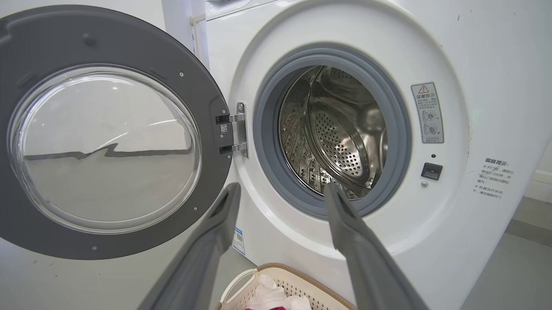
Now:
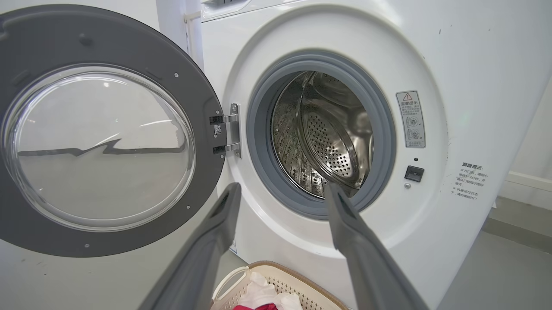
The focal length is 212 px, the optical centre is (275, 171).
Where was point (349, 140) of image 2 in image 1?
[359, 138]
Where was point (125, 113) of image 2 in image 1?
[130, 114]
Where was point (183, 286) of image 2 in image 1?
on the gripper
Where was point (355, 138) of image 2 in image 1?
[365, 136]
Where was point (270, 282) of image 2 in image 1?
[279, 285]
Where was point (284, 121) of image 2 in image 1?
[291, 120]
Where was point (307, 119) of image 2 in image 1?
[315, 117]
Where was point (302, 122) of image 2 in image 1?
[310, 121]
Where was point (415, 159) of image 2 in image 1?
[433, 155]
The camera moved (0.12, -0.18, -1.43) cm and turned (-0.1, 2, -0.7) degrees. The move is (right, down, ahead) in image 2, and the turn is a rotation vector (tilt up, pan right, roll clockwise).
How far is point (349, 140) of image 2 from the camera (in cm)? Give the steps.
Same point in image 1: (359, 138)
Lens distortion: small
With the camera's turn undone = (359, 138) rotated by (0.1, -2, 0.7) degrees = (351, 139)
Disparity in x = 351 - 349 = 2 px, too small to triangulate
Depth by eye ~ 77.1 cm
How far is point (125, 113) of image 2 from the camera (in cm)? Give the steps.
Same point in image 1: (130, 114)
Lens distortion: small
With the camera's turn undone = (130, 114) rotated by (0.1, -2, 0.7) degrees = (120, 110)
Disparity in x = 120 - 125 = -5 px, too small to triangulate
Depth by eye ~ 38.5 cm
